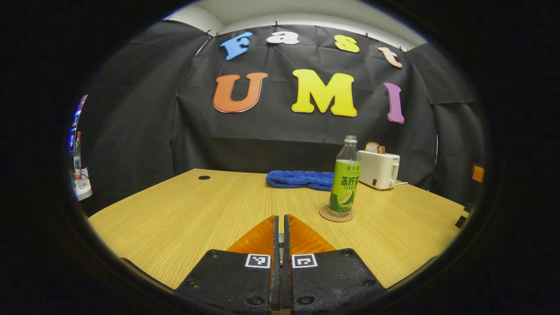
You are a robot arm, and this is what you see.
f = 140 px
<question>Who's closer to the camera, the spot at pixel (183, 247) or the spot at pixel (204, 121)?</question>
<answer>the spot at pixel (183, 247)</answer>
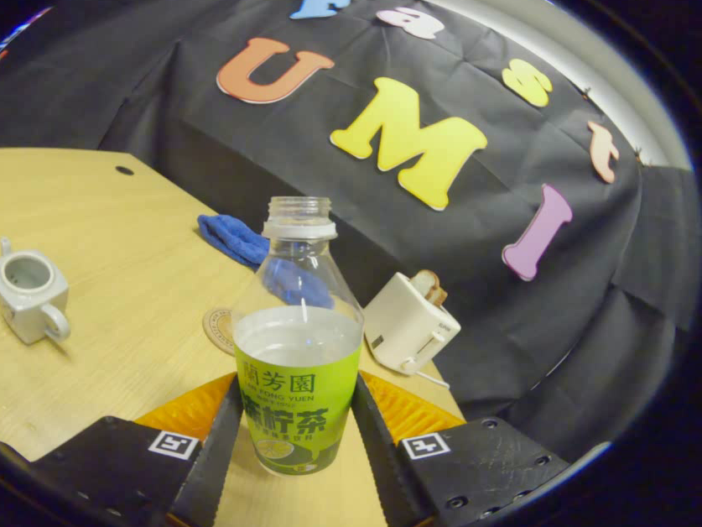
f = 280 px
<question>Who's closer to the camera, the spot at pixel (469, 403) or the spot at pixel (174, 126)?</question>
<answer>the spot at pixel (174, 126)</answer>
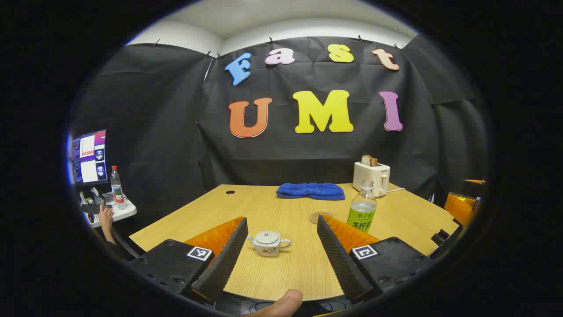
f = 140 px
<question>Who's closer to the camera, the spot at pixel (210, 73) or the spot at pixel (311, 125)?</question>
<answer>the spot at pixel (311, 125)</answer>
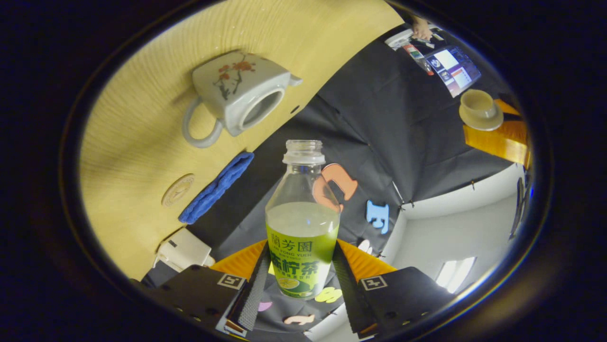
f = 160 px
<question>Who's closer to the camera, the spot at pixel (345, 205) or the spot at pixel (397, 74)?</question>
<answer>the spot at pixel (397, 74)</answer>
